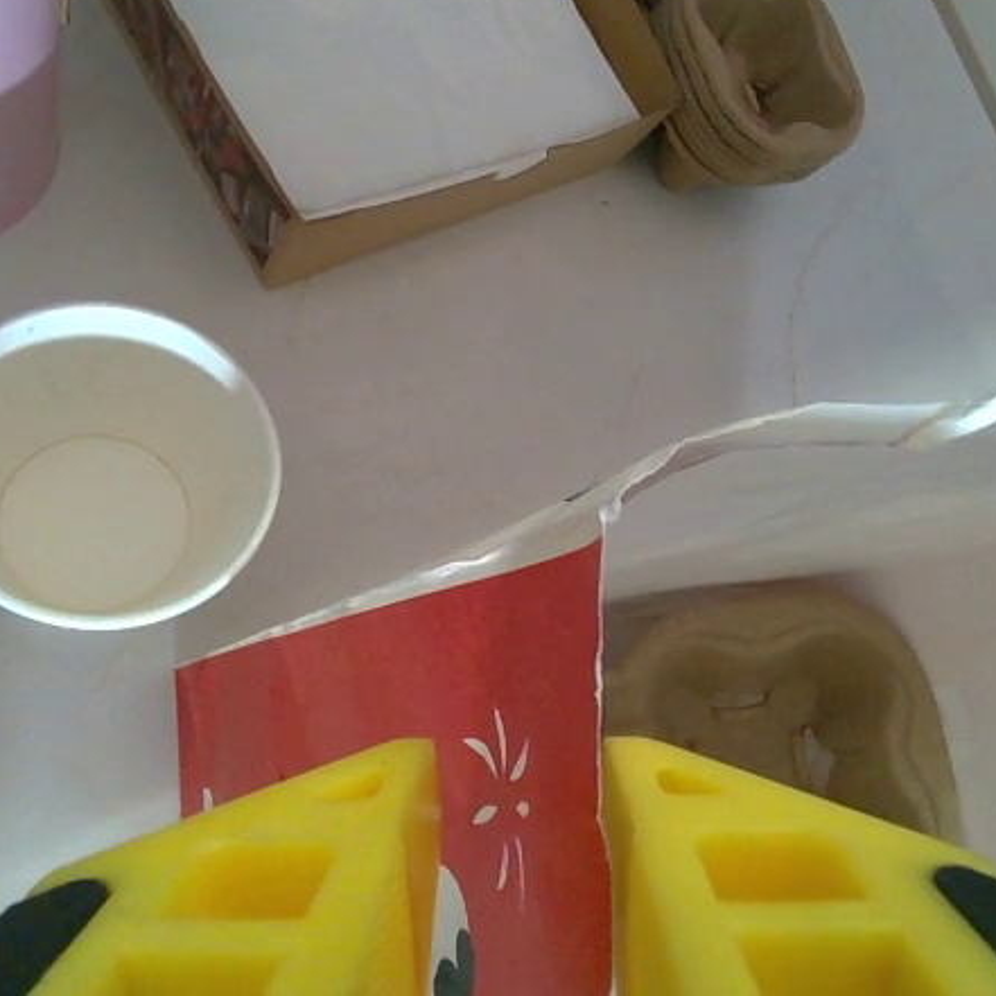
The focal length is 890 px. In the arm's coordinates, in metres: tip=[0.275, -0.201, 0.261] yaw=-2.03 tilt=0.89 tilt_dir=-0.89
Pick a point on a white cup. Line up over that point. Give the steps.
White cup: pixel (93, 448)
Where the gripper would land: (519, 783)
Error right in the image ≈ -0.044 m
Error up in the image ≈ 0.109 m
Image right, in the arm's axes = (cos(yaw), sin(yaw)) = (cos(-2.03), sin(-2.03)) = (-0.443, -0.896)
Image up, in the arm's axes = (-sin(yaw), cos(yaw)) = (0.896, -0.443)
Move = error right * image right + error up * image up = -0.044 * (-0.443, -0.896) + 0.109 * (0.896, -0.443) = (0.117, -0.009) m
Target = tip + move = (0.275, -0.201) + (0.117, -0.009) = (0.392, -0.210) m
Length of the move = sqrt(0.117^2 + (-0.009)^2) = 0.117 m
Lined up before the move (within 0.02 m)? 0.117 >= 0.02, so no
